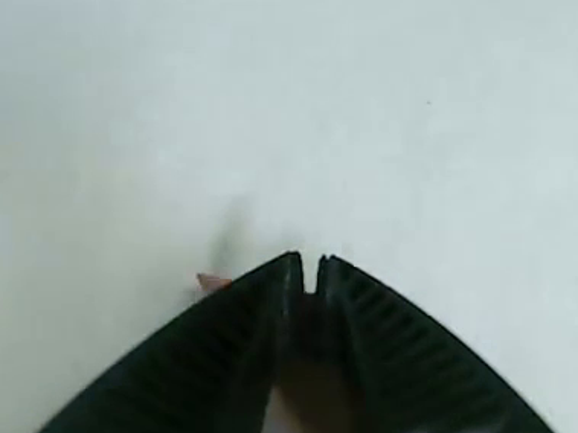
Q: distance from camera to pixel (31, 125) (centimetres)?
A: 16.2 cm.
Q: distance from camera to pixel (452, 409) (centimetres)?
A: 9.0 cm.
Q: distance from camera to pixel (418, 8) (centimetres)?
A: 17.4 cm.
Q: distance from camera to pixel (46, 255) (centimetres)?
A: 14.8 cm.
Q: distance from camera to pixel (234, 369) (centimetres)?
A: 10.0 cm.
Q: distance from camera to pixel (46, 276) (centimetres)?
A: 14.6 cm.
